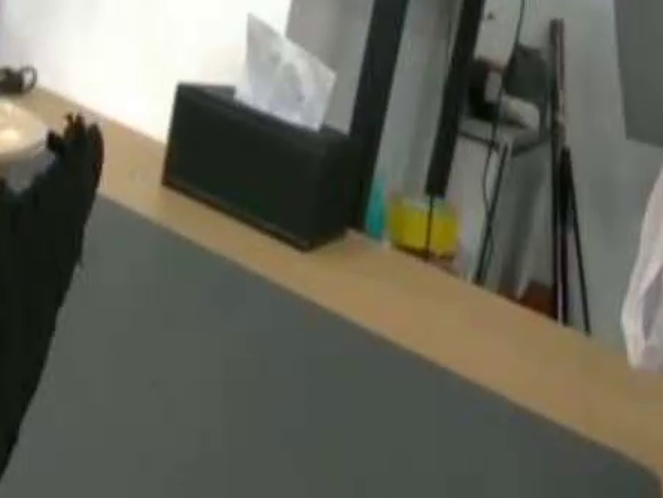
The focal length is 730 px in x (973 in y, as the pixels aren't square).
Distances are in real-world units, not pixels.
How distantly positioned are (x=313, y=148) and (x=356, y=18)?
0.412m

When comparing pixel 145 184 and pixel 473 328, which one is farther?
pixel 145 184

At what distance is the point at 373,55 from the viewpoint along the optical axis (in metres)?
1.070

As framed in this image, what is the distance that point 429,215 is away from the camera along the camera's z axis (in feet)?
4.235

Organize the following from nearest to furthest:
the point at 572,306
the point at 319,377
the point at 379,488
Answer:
the point at 379,488 → the point at 319,377 → the point at 572,306

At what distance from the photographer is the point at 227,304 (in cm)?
58.4

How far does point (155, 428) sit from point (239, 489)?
2.35 inches

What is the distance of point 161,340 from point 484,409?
249mm

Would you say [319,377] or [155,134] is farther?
[155,134]

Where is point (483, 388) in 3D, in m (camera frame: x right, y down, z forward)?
(0.125, 0.084, 0.599)

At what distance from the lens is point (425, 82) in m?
1.462

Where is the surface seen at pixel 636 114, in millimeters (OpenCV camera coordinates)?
(877, -290, 2030)

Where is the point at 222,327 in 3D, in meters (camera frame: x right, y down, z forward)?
(-0.082, 0.043, 0.556)

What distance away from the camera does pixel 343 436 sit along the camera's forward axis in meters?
0.482

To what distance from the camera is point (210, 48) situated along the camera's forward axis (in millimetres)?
1026

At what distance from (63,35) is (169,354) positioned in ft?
2.526

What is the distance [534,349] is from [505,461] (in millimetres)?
201

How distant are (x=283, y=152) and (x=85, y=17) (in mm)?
493

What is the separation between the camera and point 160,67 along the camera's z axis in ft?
3.496

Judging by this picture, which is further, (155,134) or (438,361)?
(155,134)

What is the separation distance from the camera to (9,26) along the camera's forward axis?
1.179 meters

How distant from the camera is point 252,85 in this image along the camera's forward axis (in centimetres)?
87.2

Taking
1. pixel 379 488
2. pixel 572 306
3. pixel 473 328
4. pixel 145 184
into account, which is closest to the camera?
pixel 379 488
